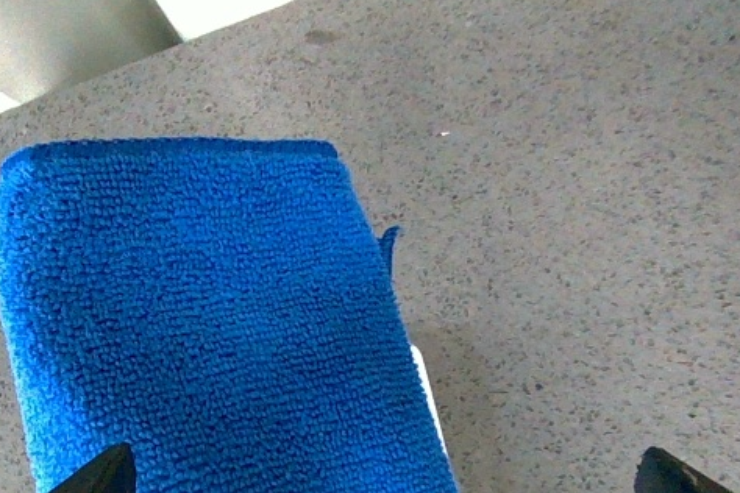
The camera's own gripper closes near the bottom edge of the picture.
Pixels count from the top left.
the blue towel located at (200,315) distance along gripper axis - 0.054 m
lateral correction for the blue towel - left
